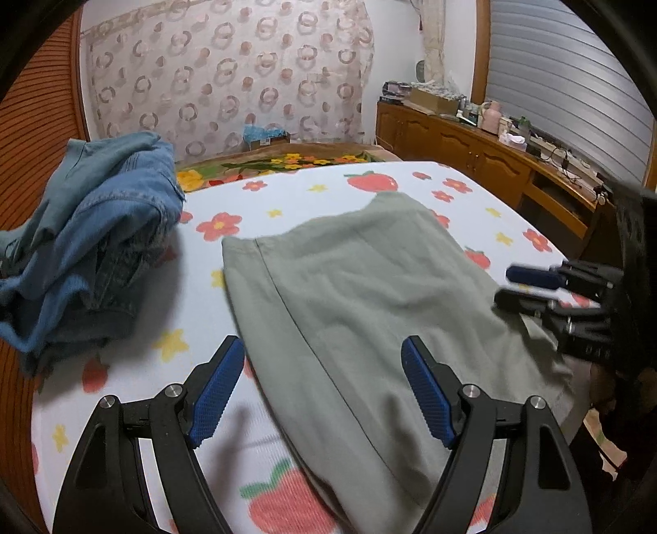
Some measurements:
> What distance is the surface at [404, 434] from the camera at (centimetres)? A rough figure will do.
12 cm
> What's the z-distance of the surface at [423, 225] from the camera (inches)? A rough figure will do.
9 in
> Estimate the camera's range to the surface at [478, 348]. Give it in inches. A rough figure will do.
6 in
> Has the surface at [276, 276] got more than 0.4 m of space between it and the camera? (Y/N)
N
